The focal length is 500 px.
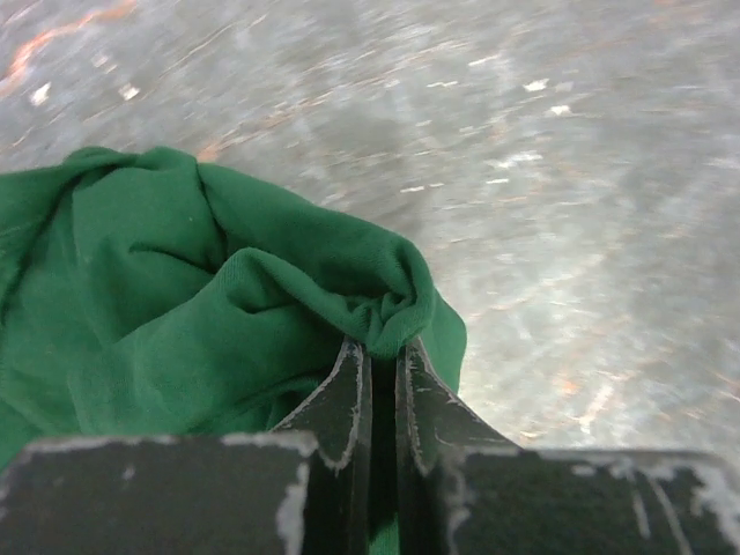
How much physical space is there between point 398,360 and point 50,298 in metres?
0.196

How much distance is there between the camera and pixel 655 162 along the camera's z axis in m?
0.364

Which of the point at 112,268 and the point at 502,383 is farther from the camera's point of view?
the point at 502,383

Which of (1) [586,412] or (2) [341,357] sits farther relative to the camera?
(1) [586,412]

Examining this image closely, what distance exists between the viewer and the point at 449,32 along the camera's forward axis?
340 mm

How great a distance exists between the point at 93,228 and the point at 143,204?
0.076ft

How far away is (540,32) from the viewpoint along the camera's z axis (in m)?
0.353

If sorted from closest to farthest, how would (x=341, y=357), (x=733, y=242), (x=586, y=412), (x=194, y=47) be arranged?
(x=341, y=357) → (x=194, y=47) → (x=586, y=412) → (x=733, y=242)

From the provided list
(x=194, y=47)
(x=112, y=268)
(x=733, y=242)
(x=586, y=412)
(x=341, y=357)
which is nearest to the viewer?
(x=341, y=357)

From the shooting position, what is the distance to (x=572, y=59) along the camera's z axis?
35.6 centimetres

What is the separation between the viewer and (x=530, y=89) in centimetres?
34.9

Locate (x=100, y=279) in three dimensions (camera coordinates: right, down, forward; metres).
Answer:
(-0.114, 0.001, 0.215)

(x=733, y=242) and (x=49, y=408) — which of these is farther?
(x=733, y=242)

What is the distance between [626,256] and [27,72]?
402 millimetres

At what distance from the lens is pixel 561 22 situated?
356mm

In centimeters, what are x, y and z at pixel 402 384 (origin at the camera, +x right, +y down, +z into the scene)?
(0.7, 2.2, 10.1)

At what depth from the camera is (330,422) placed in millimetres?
81

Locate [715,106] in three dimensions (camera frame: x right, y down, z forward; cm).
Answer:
(27.1, -13.4, 37.6)

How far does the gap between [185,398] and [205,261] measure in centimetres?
8.5

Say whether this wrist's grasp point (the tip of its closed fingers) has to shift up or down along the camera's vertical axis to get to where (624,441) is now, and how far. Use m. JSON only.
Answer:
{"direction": "down", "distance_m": 0.099}

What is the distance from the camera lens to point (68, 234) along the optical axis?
23.6 cm

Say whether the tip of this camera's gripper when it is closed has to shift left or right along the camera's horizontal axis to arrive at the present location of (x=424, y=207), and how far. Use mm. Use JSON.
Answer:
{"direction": "right", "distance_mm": 31}

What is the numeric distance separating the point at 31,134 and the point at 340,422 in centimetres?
30.3

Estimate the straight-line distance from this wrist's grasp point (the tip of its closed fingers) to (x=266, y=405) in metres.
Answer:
0.053

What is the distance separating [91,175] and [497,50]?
0.269m

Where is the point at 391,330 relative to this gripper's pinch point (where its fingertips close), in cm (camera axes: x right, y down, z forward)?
(0.0, -0.5, -1.7)

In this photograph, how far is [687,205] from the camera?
367 mm
